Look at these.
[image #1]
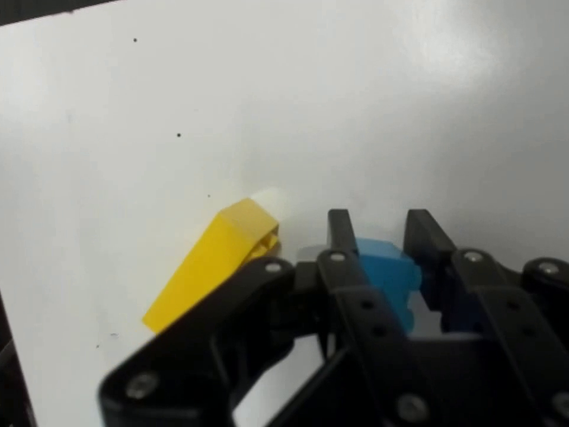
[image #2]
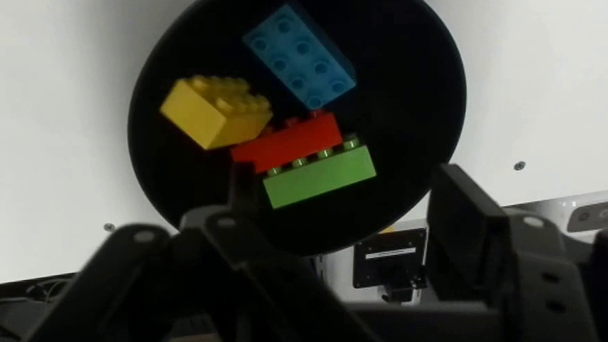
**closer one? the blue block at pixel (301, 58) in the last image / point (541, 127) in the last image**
the blue block at pixel (301, 58) in the last image

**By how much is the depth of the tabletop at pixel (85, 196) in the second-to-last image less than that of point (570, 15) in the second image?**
10.2 cm

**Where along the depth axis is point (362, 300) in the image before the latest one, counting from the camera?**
9.7 cm

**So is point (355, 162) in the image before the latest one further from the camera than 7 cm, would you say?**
yes

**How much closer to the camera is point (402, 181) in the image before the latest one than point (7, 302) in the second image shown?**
124.7 cm

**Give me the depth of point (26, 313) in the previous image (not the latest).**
25.0 cm

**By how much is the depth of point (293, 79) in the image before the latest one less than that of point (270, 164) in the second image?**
9.4 cm

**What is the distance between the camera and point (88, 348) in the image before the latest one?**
24.3 cm

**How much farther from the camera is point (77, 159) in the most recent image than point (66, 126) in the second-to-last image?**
10.1 cm

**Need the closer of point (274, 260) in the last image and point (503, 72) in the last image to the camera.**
point (274, 260) in the last image

